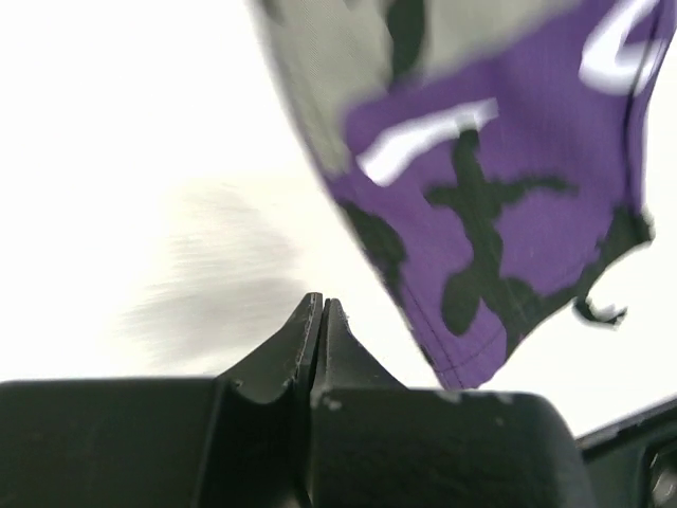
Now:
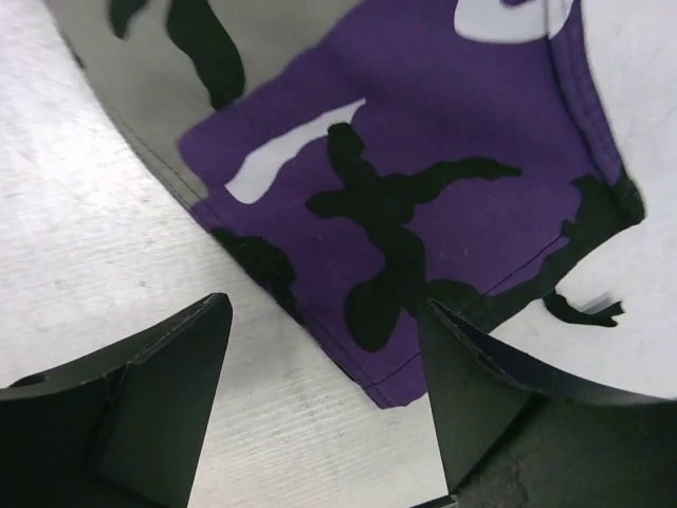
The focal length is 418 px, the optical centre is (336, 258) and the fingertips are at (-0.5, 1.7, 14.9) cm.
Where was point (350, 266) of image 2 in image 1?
[448, 255]
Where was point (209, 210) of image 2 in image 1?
[348, 183]
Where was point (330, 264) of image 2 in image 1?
[433, 251]
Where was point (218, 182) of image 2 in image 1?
[362, 160]
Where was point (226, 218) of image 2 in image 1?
[359, 195]
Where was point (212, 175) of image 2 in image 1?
[359, 152]
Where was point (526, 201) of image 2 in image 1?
[578, 216]
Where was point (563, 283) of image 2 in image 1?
[593, 288]
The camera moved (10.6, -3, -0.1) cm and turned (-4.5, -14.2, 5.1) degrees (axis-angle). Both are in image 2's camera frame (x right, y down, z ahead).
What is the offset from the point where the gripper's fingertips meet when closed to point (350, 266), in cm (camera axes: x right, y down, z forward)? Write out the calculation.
Same point in image 1: (448, 255)
Lens distortion: small
Without the rotation = (448, 255) rotated by (4.5, 14.2, -5.1) degrees = (568, 204)
Shift in x = 568 − 350 = 218 px
Pixels from centre = 568 − 336 = 232 px
Depth = (focal length × move right − pixels from centre × move ahead) ÷ shift = (418 × 10.6 − 232 × (-0.1)) ÷ 218 = (4430.8 − (-23.2)) ÷ 218 = 4454 ÷ 218 = 20.4 cm
Right of the camera = (x − centre x) × depth ÷ focal length = (350 − 336) × 20.4 ÷ 418 = 0.7 cm
Down from the camera = (y − centre y) × depth ÷ focal length = (266 − 258) × 20.4 ÷ 418 = 0.4 cm
Offset = (right, down, depth) − fingertips = (0.7, 0.4, 20.4) − (-0.5, 1.7, 14.9) = (1.2, -1.3, 5.5) cm
Between the fingers? no
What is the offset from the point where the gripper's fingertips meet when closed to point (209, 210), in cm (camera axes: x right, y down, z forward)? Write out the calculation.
Same point in image 1: (348, 183)
Lens distortion: small
Without the rotation = (348, 183) rotated by (4.5, 14.2, -5.1) degrees = (447, 139)
Shift in x = 447 − 209 = 238 px
Pixels from centre = 447 − 336 = 111 px
Depth = (focal length × move right − pixels from centre × move ahead) ÷ shift = (418 × 10.6 − 111 × (-0.1)) ÷ 238 = (4430.8 − (-11.1)) ÷ 238 = 4441.9 ÷ 238 = 18.7 cm
Right of the camera = (x − centre x) × depth ÷ focal length = (209 − 336) × 18.7 ÷ 418 = -5.7 cm
Down from the camera = (y − centre y) × depth ÷ focal length = (210 − 258) × 18.7 ÷ 418 = -2.1 cm
Offset = (right, down, depth) − fingertips = (-5.7, -2.1, 18.7) − (-0.5, 1.7, 14.9) = (-5.2, -3.8, 3.8) cm
Between the fingers? no
